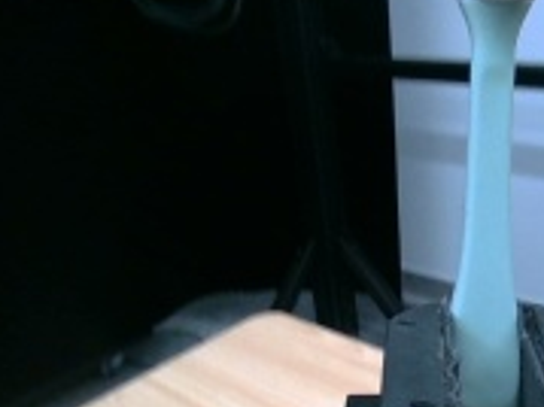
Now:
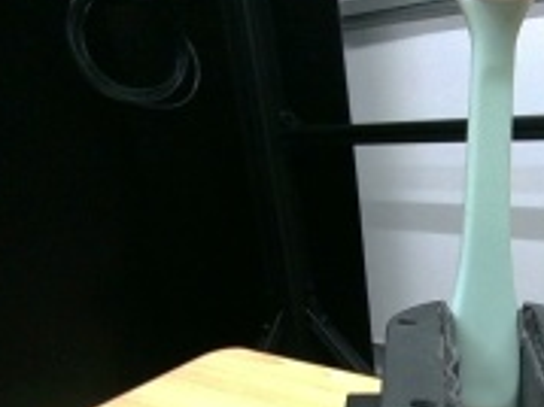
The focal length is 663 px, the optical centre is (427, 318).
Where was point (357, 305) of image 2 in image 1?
[387, 231]
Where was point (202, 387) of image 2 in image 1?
[248, 355]
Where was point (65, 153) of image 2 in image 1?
[109, 76]
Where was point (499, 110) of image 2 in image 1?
moved
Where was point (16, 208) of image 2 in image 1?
[64, 130]
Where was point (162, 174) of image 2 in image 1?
[202, 98]
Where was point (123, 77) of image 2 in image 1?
out of view
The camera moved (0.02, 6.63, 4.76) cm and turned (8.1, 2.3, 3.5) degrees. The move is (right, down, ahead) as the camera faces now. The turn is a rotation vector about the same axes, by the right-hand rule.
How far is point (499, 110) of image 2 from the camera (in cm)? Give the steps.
In image 1: it moved, so can't triangulate
Depth by eye ~ 9.2 cm
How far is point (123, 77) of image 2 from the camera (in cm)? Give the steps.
In image 1: out of view, so can't triangulate
Depth by eye ~ 133.1 cm
